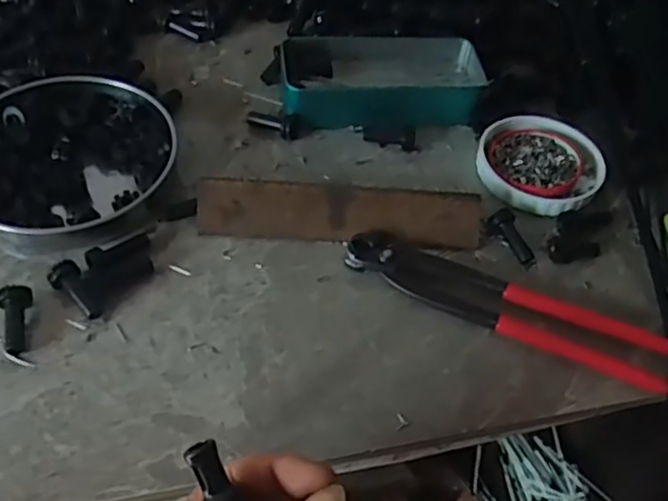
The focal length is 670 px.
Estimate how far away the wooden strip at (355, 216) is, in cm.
43.2
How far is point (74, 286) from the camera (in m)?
0.378
